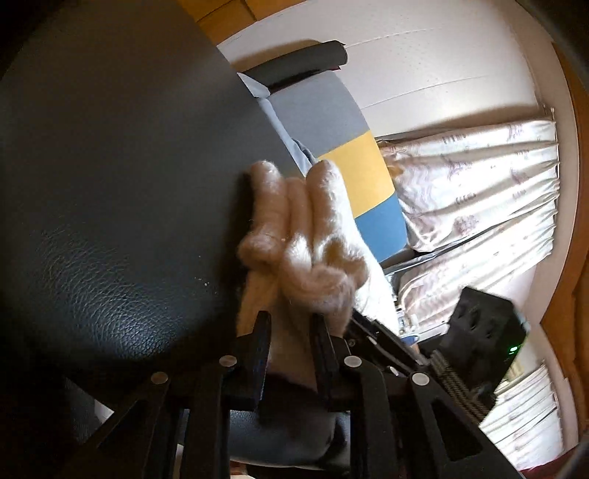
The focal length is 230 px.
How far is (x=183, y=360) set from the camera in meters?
0.084

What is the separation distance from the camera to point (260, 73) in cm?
83.8

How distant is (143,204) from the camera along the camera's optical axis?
0.293ft

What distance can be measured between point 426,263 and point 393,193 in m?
0.725

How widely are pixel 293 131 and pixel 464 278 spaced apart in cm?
189.1

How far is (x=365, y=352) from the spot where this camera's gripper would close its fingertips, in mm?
62

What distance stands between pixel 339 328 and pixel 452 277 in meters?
2.062

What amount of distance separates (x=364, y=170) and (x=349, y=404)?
3.917 ft

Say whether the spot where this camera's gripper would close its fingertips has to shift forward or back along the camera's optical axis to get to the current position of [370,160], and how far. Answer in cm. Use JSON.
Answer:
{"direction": "forward", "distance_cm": 93.2}

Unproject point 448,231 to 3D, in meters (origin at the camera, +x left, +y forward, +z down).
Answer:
(-1.186, 1.394, -0.187)

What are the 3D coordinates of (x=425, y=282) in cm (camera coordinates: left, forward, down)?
(-114.6, 167.5, 21.5)

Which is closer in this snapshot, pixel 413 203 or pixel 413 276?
pixel 413 203

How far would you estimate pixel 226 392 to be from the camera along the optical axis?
0.062m

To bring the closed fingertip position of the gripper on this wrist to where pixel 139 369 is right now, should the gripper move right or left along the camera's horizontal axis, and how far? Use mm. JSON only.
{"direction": "left", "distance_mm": 55}

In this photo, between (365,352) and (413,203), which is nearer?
(365,352)

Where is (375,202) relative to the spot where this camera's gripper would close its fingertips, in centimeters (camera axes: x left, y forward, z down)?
(-47.9, 104.7, -33.8)

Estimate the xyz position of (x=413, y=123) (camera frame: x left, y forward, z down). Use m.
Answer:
(-0.791, 1.104, -0.848)

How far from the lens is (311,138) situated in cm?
97.3

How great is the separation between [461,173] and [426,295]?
112.1 cm

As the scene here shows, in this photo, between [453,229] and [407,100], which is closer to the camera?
[407,100]

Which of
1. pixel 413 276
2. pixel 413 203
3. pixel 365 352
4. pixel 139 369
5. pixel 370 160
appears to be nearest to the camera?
pixel 139 369

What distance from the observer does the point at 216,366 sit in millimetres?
70

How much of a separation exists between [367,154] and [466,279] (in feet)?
5.055

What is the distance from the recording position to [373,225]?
1245mm

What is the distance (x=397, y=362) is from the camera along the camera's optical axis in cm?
13.3

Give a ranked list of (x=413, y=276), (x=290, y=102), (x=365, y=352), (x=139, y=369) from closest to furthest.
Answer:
(x=139, y=369), (x=365, y=352), (x=290, y=102), (x=413, y=276)

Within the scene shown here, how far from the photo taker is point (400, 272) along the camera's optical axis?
1679 millimetres
